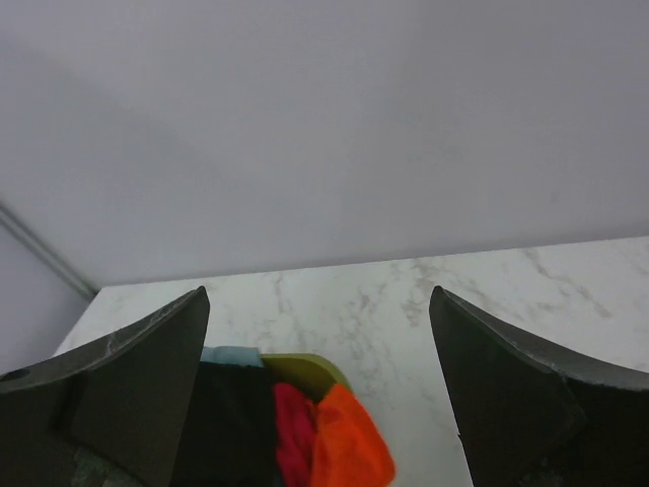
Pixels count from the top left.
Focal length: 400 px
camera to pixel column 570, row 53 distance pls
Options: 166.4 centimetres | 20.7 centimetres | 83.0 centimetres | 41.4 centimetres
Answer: 41.4 centimetres
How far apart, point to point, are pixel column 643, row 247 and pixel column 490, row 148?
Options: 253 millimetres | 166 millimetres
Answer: 253 millimetres
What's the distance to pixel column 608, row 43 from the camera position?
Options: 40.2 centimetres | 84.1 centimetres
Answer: 40.2 centimetres
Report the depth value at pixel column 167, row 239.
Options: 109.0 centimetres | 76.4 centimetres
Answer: 76.4 centimetres
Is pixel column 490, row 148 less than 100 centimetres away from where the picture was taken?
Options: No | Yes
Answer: Yes
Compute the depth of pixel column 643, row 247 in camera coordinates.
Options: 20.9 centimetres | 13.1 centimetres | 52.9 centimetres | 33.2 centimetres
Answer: 52.9 centimetres
